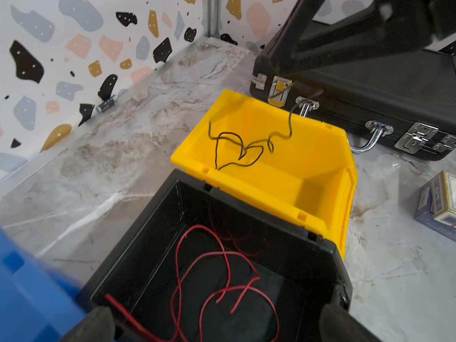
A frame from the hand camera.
[request] If you push the yellow bin seen at (298, 183) toward the centre of the photo, on which side of it are you, right or left?
[reply] right
[request] Suppose the right side of the image were blacked out. Would the part of the black case seen at (404, 90) be hidden?
[reply] yes
[request] Is the yellow bin seen at (298, 183) closer to the image's left edge than to its right edge?
[reply] no
